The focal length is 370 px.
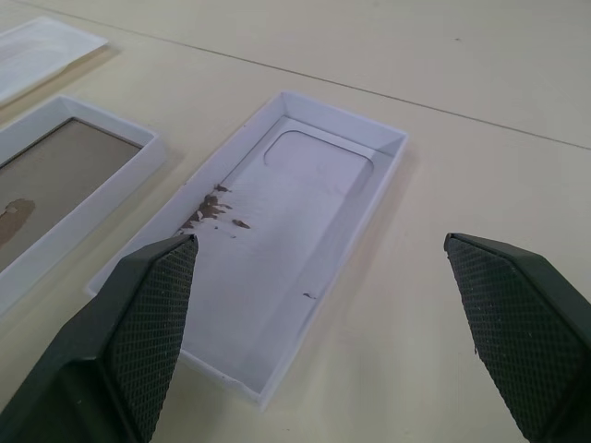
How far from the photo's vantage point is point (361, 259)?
0.20 metres

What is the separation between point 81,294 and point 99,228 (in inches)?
1.67

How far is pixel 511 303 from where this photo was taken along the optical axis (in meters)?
0.07

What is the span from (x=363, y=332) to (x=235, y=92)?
21.0 cm

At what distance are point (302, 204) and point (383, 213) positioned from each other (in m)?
0.05

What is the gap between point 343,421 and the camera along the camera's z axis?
15.3cm

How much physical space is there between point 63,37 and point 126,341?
384 mm

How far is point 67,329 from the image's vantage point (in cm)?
6.0

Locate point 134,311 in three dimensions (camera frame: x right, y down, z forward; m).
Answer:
(-0.028, 0.016, 0.064)

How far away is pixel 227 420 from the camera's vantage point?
0.15 m

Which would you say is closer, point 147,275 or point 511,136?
point 147,275

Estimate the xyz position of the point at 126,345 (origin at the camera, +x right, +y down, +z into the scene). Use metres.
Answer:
(-0.028, 0.021, 0.061)

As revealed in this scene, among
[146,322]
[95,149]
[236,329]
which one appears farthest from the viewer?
[95,149]

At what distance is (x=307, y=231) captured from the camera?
0.708 feet

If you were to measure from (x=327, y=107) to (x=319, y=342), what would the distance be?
0.16 meters

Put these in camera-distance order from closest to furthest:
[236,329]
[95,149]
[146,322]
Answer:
[146,322] → [236,329] → [95,149]

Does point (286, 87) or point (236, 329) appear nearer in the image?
point (236, 329)

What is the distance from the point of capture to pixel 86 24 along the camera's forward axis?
35.7 cm

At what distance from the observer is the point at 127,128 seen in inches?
9.93

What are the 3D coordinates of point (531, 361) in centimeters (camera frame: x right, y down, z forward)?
(4.5, 2.6, 6.7)

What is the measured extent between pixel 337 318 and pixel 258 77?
0.706 feet

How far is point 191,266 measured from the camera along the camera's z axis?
0.321ft

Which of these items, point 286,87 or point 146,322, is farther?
point 286,87
